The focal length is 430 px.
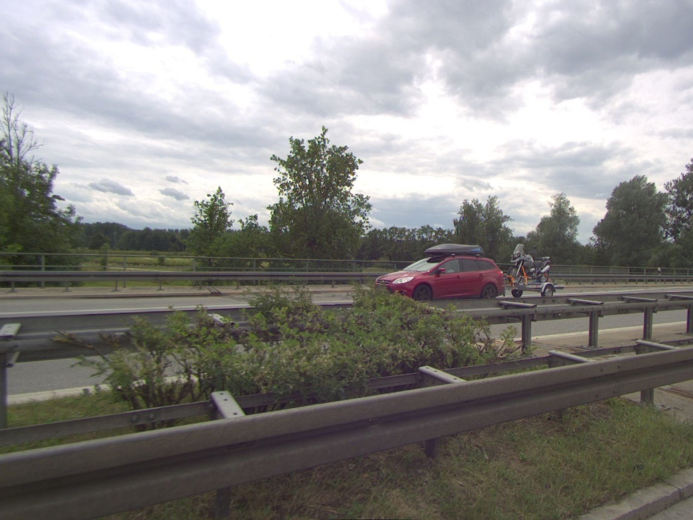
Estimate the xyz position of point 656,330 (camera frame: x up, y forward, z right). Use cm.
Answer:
(-115, 689, 526)

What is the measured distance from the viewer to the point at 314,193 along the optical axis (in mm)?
33785

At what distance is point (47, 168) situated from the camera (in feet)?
104

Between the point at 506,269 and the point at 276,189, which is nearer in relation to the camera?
the point at 506,269

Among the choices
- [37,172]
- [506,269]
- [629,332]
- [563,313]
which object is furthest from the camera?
[37,172]

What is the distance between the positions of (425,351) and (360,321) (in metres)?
0.61

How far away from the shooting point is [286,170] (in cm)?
3791

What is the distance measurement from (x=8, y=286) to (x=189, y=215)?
40.8m

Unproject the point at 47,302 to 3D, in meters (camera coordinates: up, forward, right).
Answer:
(-1.05, 11.52, -7.68)

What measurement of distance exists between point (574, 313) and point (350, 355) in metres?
4.14

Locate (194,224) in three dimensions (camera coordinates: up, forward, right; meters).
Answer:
(4.00, 50.88, -17.59)

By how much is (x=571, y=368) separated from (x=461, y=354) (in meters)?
0.79

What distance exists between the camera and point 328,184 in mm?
33003

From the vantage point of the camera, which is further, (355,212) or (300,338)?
(355,212)

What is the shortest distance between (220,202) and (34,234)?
924 inches

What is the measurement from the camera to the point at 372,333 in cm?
329

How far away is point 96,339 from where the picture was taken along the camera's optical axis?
2.92m

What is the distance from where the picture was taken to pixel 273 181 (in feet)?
113

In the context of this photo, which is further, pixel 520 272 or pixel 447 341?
pixel 520 272

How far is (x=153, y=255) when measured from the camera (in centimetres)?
1614

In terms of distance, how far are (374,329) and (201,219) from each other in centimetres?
5311

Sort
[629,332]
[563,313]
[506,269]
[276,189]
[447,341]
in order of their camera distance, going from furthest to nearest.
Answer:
[276,189], [506,269], [629,332], [563,313], [447,341]

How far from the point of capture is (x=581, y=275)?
2597 centimetres
